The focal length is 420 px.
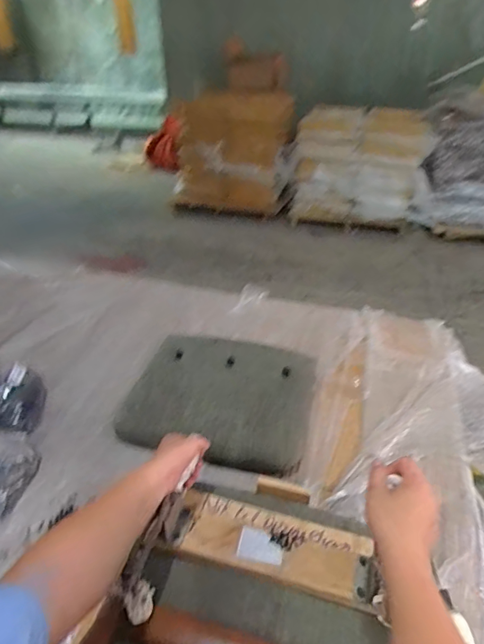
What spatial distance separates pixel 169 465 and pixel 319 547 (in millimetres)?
278

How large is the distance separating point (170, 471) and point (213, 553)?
16.9 cm

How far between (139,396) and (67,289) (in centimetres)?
65.8

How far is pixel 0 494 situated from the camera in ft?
2.703

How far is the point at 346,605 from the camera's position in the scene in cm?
60.6

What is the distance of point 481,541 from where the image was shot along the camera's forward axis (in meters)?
0.790

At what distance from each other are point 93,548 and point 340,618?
369 mm

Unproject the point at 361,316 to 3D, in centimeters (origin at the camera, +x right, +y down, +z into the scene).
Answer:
(39.8, -1.9, 140.5)

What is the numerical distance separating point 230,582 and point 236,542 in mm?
58

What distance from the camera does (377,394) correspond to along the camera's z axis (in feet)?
3.614

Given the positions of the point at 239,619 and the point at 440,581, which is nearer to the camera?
the point at 239,619

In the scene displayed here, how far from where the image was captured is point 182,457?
656 mm

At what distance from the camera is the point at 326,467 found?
91.0 centimetres

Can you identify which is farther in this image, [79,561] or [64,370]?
[64,370]

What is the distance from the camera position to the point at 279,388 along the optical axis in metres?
1.042

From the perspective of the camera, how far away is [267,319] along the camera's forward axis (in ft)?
4.695

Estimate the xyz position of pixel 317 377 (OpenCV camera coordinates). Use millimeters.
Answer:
(204, 149, 1131)

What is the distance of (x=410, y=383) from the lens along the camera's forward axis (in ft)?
3.748

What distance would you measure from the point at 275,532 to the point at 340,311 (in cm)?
87.2

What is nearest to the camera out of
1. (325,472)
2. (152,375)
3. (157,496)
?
(157,496)

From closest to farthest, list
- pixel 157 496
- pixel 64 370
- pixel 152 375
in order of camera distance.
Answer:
pixel 157 496
pixel 152 375
pixel 64 370

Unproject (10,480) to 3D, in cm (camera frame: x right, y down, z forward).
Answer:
(-46.6, 32.1, 84.9)

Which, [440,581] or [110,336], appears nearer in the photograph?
[440,581]
